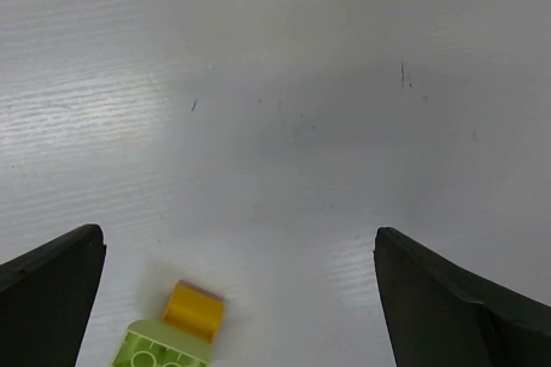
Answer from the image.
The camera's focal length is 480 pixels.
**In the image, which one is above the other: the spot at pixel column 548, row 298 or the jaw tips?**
The jaw tips

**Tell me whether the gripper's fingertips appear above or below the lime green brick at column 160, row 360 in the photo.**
Above

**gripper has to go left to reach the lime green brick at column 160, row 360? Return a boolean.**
True

